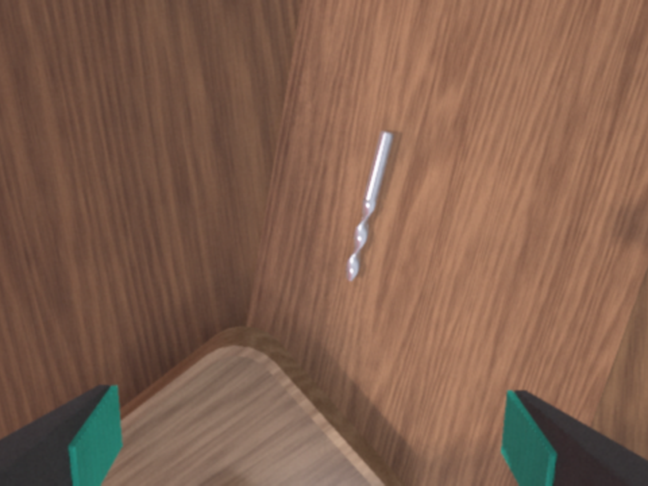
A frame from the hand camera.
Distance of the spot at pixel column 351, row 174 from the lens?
12.4 in.
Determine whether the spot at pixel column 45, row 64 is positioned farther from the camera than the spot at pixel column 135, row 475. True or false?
False.
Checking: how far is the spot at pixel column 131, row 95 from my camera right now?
12.0 in.
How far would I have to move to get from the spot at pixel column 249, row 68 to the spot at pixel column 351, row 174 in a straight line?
3.2 in.
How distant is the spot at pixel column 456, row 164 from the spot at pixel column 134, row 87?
7.3 in.
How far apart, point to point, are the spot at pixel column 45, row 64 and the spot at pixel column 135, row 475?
10.3 in.
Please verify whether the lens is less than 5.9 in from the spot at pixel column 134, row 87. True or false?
False.
